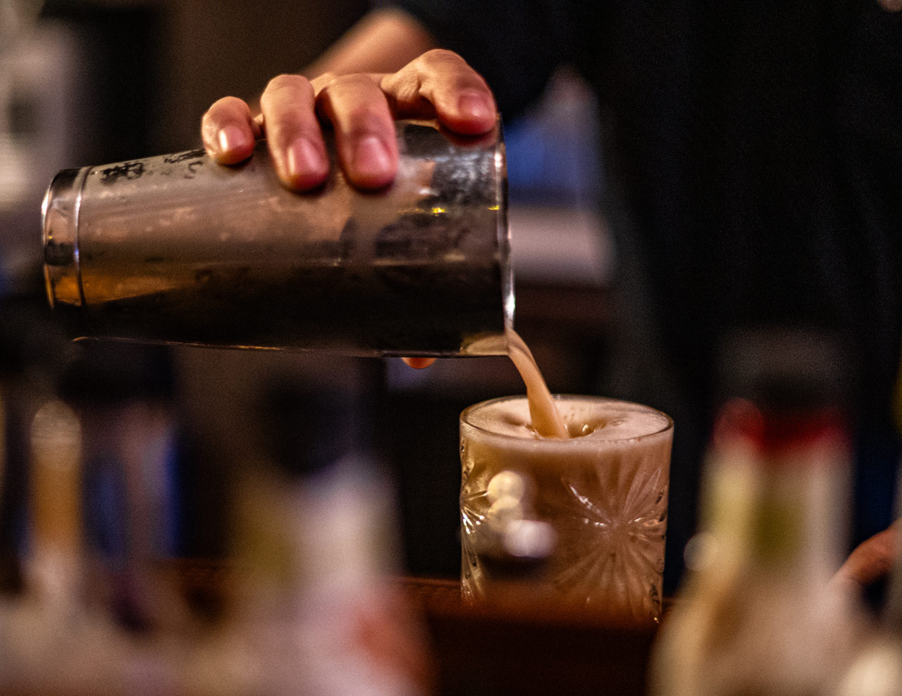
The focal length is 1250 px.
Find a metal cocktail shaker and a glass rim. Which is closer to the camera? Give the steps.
Metal cocktail shaker: at (289, 251), depth ≈ 44.3 cm
Glass rim: at (564, 398), depth ≈ 53.4 cm
Compare the depths: 44.3 < 53.4
Closer: metal cocktail shaker
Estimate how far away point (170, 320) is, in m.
0.459
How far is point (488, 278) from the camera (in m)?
0.439
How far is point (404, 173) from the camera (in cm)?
44.3
